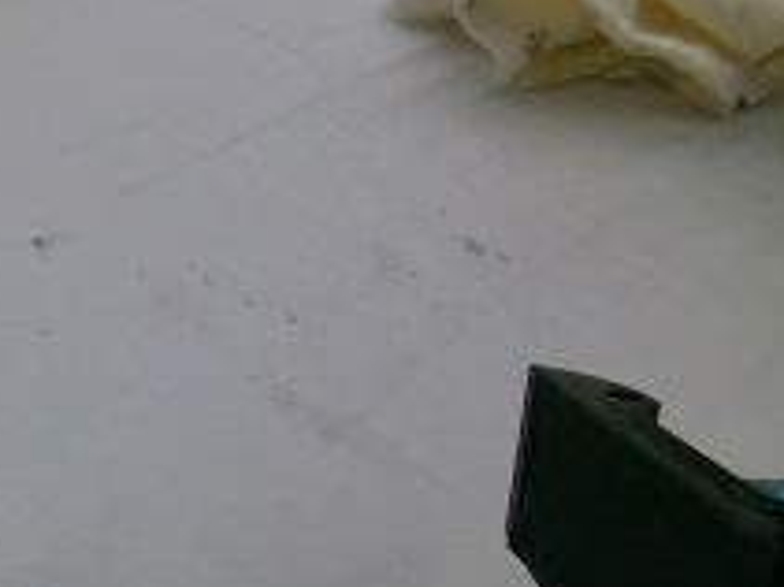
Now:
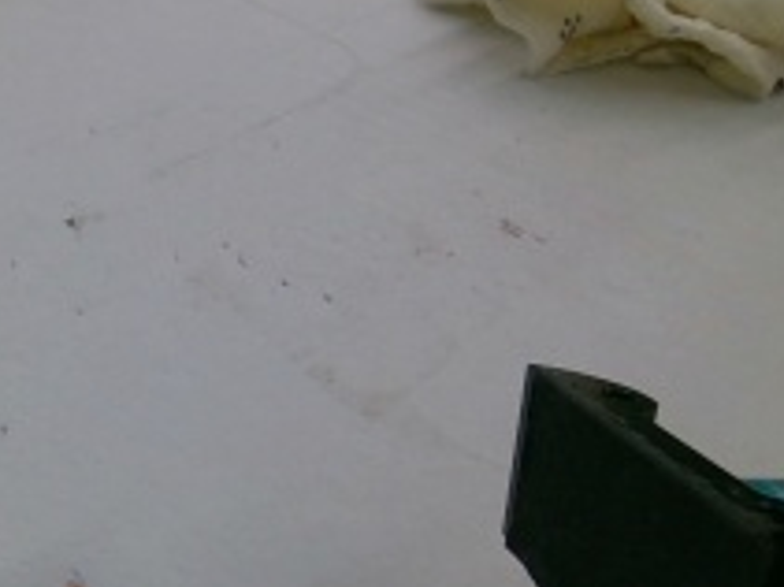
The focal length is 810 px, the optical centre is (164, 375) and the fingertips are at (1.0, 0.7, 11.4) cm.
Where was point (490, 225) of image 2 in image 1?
[454, 244]
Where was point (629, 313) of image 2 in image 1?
[591, 333]
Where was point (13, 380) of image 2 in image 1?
out of view
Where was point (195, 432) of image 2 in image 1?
[155, 455]
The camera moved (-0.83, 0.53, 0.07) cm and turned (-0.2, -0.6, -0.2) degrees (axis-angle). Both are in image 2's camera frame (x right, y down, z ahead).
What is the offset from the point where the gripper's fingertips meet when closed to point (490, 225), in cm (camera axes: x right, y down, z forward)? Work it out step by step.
Match in image 1: (454, 244)
Lens distortion: small
With the camera's turn undone = (454, 244) rotated by (0.2, 0.6, 0.2) degrees = (464, 242)
Parallax in x = 464 - 490 = -26 px
Pixels from centre = 464 - 164 = 300 px
Depth = (focal length · move right - pixels from centre · move ahead) / parallax = (810 · (-0.83) - 300 · 0.07) / (-26) = (-672.3 - 21) / (-26) = -693.3 / (-26) = 26.7 cm
Right of the camera = (x - centre x) · depth / focal length = (490 - 164) · 26.7 / 810 = 10.7 cm
Down from the camera = (y - centre y) · depth / focal length = (225 - 375) · 26.7 / 810 = -4.9 cm
From the fingertips = (right, down, depth) - fingertips = (10.7, -4.9, 26.7) - (1.0, 0.7, 11.4) = (9.7, -5.6, 15.3) cm
Is that point where the fingertips would close? no
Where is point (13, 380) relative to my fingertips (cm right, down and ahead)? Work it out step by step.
Match in image 1: out of view, so can't triangulate
Estimated depth ≈ 22.7 cm
Right of the camera = (x - centre x) · depth / focal length = (13 - 164) · 22.7 / 810 = -4.2 cm
Down from the camera = (y - centre y) · depth / focal length = (380 - 375) · 22.7 / 810 = 0.1 cm
From the fingertips = (right, down, depth) - fingertips = (-4.2, 0.1, 22.7) - (1.0, 0.7, 11.4) = (-5.2, -0.6, 11.3) cm
Is that point where the fingertips would close? no
